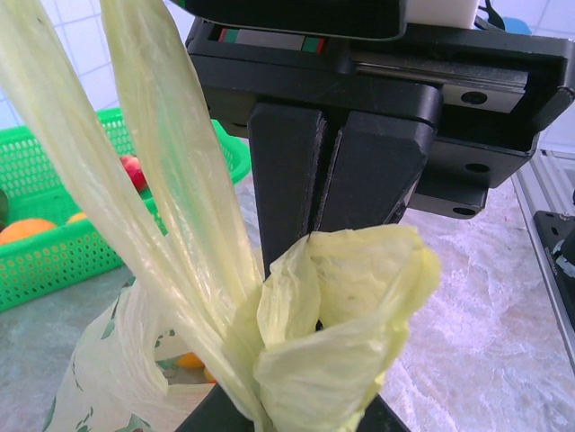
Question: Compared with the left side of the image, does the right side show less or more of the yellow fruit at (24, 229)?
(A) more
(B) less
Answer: B

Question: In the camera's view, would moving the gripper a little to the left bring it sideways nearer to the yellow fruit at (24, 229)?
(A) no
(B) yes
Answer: B

